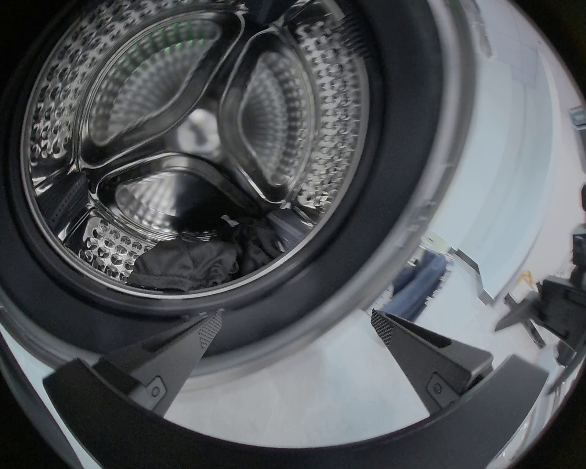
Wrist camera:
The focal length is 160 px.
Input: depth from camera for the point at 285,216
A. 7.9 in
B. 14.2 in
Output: B
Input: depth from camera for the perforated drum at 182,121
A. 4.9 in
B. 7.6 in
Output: B
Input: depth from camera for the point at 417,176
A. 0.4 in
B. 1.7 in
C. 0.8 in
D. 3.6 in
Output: D
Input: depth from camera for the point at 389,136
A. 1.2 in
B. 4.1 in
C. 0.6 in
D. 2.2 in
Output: B
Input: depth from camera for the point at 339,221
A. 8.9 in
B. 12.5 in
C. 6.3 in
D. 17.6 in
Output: C
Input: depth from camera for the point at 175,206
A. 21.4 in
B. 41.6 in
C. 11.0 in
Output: C
